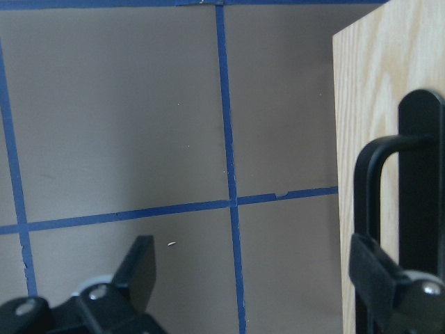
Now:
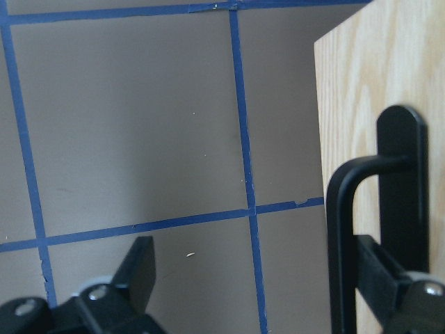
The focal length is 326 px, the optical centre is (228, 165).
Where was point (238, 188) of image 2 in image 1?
[220, 179]
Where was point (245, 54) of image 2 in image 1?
[230, 48]
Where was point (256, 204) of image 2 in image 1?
[238, 195]
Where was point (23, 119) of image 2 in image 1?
[7, 104]
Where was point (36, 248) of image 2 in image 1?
[17, 234]
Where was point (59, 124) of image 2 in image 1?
[43, 111]
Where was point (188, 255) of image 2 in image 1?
[169, 243]
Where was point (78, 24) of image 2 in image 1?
[65, 12]
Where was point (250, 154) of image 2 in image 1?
[233, 146]
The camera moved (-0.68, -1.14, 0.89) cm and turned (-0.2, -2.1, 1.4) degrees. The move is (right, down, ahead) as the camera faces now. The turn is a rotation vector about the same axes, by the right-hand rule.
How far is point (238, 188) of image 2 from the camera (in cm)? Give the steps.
Match in image 1: (220, 179)
Lens distortion: small
With the camera's turn undone = (220, 179) rotated by (0.2, 2.1, -1.4) degrees = (232, 178)
Parallax in y = 178 - 188 = -10 px
Pixels from centre = 178 - 165 = 13 px
Depth = (focal length * move down - pixels from centre * move ahead) / parallax = (326 * (-1.14) - 13 * 0.89) / (-10) = (-371.64 - 11.57) / (-10) = -383.21 / (-10) = 38.3 cm
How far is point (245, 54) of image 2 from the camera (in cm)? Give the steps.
Match in image 1: (230, 48)
Lens distortion: small
With the camera's turn undone = (230, 48) rotated by (0.2, 2.1, -1.4) degrees = (239, 46)
Parallax in y = 46 - 54 = -8 px, too small to triangulate
Depth by eye ~ 37.2 cm
